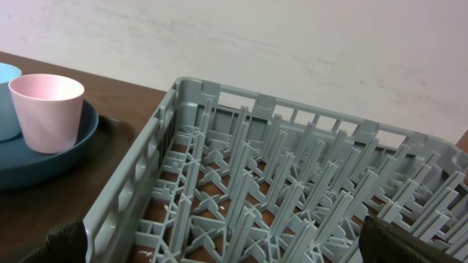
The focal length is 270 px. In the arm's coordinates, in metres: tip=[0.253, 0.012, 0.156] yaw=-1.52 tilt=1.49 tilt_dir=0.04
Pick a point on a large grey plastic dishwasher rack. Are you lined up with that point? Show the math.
Large grey plastic dishwasher rack: pixel (277, 193)
Spot straight below the gripper: below the picture
Offset right in the picture ≈ 0.092 m
Offset up in the picture ≈ 0.201 m
Picture right, in the arm's axes = (cos(yaw), sin(yaw)) = (cos(-1.52), sin(-1.52)) = (0.051, -0.999)
Picture up, in the arm's axes = (-sin(yaw), cos(yaw)) = (0.999, 0.051)
Move = offset right × picture right + offset up × picture up = 0.092 × (0.051, -0.999) + 0.201 × (0.999, 0.051) = (0.205, -0.082) m
New position = tip + move = (0.253, 0.012) + (0.205, -0.082) = (0.458, -0.070) m
Distance to move = √(0.205² + (-0.082)²) = 0.221 m
Lined up (within 0.02 m)? 0.221 ≥ 0.02, so no
